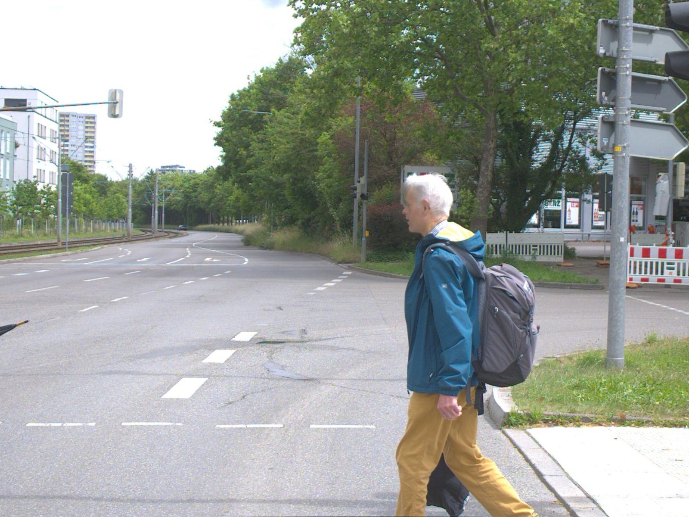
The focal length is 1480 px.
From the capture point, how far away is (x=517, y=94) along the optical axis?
46412 mm

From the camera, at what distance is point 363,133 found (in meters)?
61.9

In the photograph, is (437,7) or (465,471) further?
(437,7)

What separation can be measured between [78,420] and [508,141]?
36.3 m

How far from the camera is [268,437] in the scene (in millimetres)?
10677

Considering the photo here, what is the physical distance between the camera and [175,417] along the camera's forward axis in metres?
11.5

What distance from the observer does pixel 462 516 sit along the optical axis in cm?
673

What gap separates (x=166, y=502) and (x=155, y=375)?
6.22 meters

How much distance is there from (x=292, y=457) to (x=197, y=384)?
4.13 meters

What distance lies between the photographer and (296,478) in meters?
9.12

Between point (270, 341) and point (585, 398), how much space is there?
7.39m

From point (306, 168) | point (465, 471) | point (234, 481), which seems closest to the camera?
point (465, 471)

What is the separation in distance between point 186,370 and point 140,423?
12.4 ft

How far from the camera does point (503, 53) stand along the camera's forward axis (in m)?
46.7

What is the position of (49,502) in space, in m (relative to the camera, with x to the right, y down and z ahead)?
(-1.63, 1.34, 8.18)

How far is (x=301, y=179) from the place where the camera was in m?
74.7

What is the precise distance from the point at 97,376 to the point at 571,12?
1087 inches

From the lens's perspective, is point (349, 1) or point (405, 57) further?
point (405, 57)

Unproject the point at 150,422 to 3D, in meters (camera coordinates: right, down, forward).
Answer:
(-1.47, 1.24, 11.20)

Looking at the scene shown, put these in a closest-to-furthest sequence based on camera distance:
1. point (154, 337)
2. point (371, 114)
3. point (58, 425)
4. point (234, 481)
point (234, 481) < point (58, 425) < point (154, 337) < point (371, 114)

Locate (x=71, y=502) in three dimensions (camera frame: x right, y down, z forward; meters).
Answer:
(-1.51, 1.34, 8.17)

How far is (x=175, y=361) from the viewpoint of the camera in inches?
624
